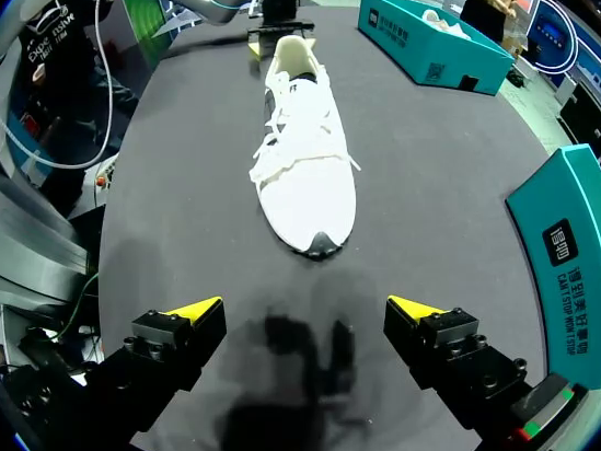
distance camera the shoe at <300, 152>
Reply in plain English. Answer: Approximately 20.9 cm.
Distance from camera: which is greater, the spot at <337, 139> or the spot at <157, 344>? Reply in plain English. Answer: I'd go with the spot at <337, 139>.
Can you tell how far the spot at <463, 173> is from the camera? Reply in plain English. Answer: Looks like 28.7 cm.
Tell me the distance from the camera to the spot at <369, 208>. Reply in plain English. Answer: Depth: 26.6 cm.
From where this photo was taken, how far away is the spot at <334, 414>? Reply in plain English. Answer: Estimated at 17.5 cm.
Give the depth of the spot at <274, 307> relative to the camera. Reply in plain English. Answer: Roughly 22.4 cm from the viewpoint.
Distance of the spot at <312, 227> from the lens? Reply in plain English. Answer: 20.3 cm or so.
